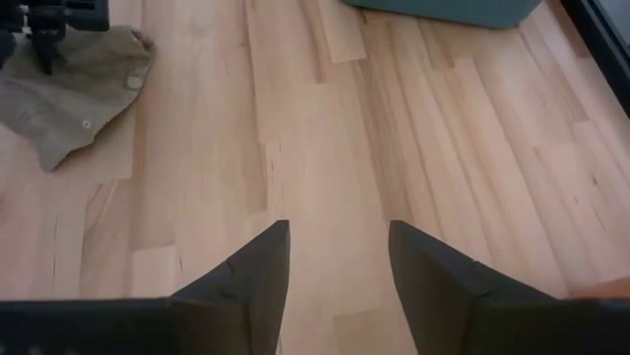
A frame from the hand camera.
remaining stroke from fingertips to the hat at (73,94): 24 centimetres
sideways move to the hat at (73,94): 26 centimetres to the left
